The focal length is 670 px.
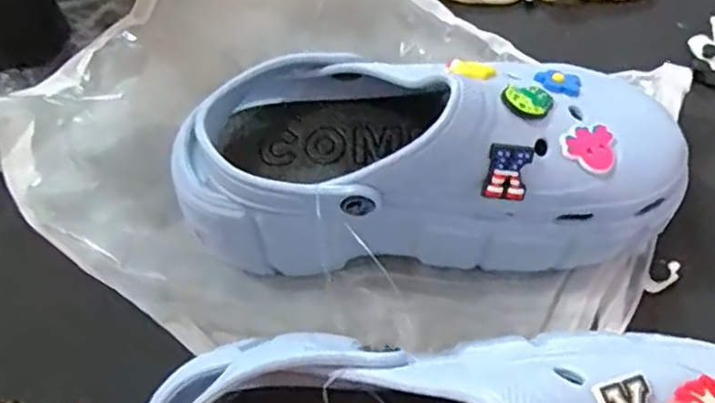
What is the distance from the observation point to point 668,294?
0.357 metres

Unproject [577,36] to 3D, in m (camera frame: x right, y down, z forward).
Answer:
(0.160, -0.120, 0.470)

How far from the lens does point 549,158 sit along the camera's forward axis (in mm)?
302

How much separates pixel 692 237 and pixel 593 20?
189mm

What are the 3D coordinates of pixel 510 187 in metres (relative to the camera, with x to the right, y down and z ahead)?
(0.069, -0.007, 0.297)

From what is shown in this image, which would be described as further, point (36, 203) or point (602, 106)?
point (36, 203)

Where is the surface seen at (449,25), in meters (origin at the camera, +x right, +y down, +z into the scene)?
(0.060, -0.114, 0.424)

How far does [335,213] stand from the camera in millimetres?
318

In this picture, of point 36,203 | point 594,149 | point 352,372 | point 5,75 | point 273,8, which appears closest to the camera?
point 352,372

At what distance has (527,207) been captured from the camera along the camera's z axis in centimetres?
31.2

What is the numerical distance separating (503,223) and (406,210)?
4.8 cm

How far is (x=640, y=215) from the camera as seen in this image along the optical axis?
32.0 centimetres

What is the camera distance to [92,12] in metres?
0.499

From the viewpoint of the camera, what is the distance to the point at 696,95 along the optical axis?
42.7 cm

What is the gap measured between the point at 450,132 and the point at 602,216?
0.308 ft

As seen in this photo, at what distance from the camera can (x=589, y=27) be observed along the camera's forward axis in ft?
1.563

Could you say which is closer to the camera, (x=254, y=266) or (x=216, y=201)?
(x=216, y=201)

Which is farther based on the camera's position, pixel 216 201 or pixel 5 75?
pixel 5 75

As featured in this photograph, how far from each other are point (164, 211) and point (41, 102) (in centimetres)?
8.7

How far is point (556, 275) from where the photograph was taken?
365 millimetres

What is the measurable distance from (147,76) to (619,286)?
1.008ft

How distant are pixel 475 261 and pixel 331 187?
3.68 inches

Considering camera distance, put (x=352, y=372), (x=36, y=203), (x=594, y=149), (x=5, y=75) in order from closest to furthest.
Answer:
(x=352, y=372) → (x=594, y=149) → (x=36, y=203) → (x=5, y=75)
